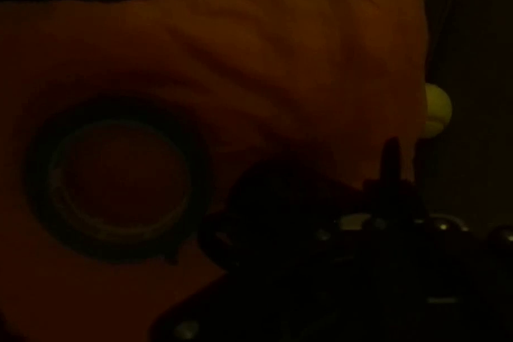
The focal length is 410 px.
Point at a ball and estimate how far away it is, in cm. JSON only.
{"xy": [439, 109], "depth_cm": 42.4}
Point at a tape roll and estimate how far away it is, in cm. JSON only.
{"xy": [40, 184], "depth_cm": 24.4}
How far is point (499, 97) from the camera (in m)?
0.398
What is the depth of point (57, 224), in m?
0.253
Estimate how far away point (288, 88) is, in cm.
28.8
